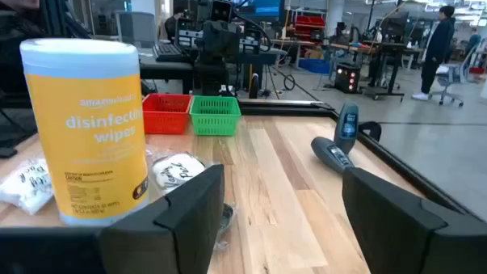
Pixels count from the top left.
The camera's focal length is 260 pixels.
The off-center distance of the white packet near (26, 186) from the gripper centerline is 12.3 in to the left.
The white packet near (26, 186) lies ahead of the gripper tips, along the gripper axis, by 7.6 in.
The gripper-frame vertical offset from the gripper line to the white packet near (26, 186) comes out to 5.1 in down.
